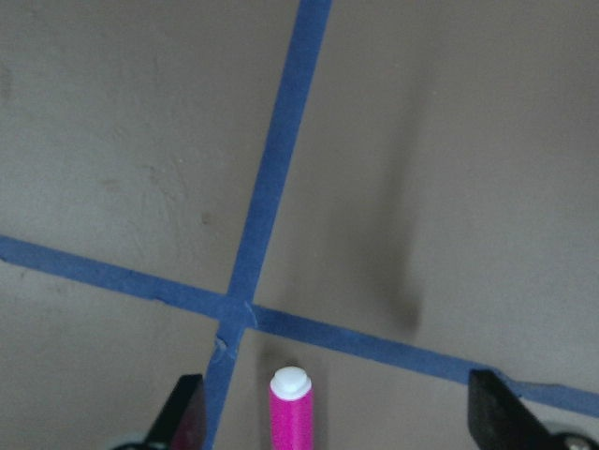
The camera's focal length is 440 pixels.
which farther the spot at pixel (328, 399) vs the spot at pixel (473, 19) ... The spot at pixel (328, 399)
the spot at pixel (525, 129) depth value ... 14.6 cm
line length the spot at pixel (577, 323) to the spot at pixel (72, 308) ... 19.0 cm
